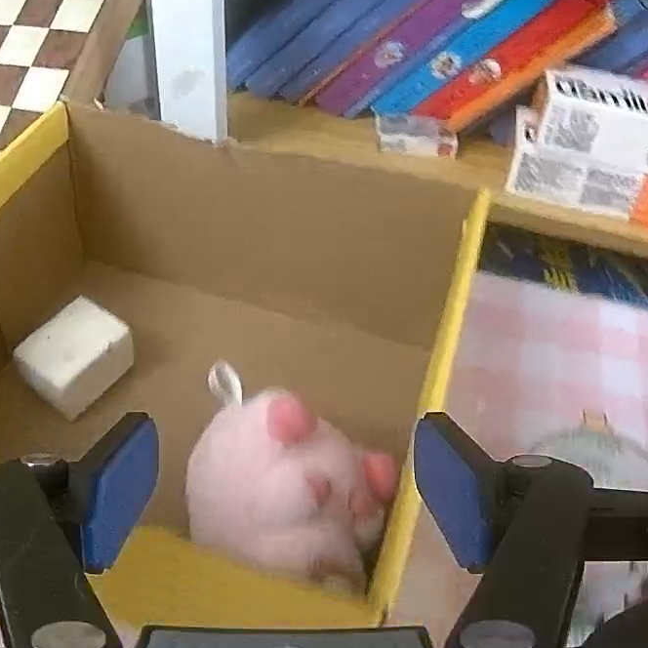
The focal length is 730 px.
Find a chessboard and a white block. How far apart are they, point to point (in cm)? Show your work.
Chessboard: at (25, 29), depth ≈ 45.6 cm
White block: at (69, 360), depth ≈ 36.5 cm
Gap across the image ≈ 21.7 cm
Depth gap = 45.6 - 36.5 = 9.1 cm
Straight-line distance = √(gap across the image² + depth gap²) = √(21.7² + 9.1²) = 23.5 cm
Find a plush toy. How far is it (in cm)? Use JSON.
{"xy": [286, 497], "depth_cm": 27.0}
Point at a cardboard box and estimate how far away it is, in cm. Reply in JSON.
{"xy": [324, 276], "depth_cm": 40.9}
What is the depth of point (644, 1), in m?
0.416
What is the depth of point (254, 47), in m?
0.524
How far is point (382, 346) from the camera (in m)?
0.421
